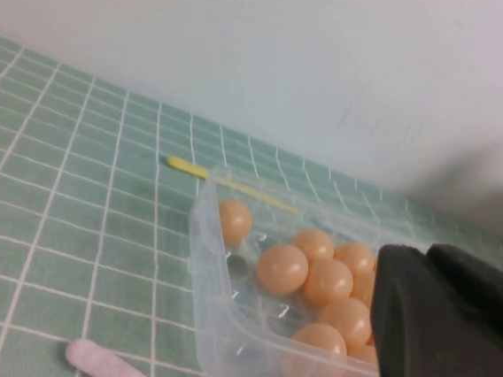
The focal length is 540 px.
Question: Would you mind estimating how wide the egg @ column 283, row 265 is?
Answer: 0.046 metres.

Question: What's the z-distance of the egg @ column 283, row 265 from the camera?
Answer: 0.479 metres.

